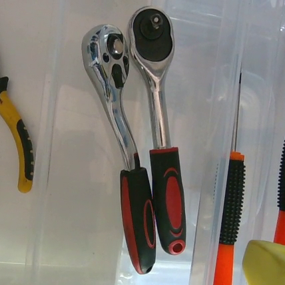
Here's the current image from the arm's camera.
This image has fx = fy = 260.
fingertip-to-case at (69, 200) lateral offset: 4 centimetres to the left.
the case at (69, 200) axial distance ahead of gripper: 12 centimetres.
